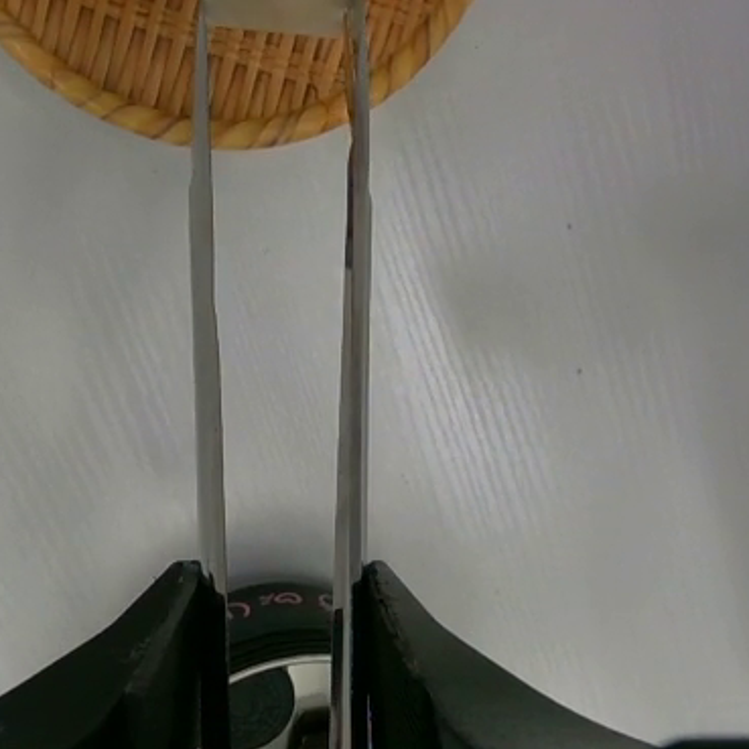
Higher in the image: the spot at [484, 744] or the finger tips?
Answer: The finger tips.
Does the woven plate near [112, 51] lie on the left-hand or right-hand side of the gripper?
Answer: Left!
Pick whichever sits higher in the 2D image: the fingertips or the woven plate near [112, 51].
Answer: The woven plate near [112, 51].
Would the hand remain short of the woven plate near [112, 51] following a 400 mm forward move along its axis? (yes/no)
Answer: No.
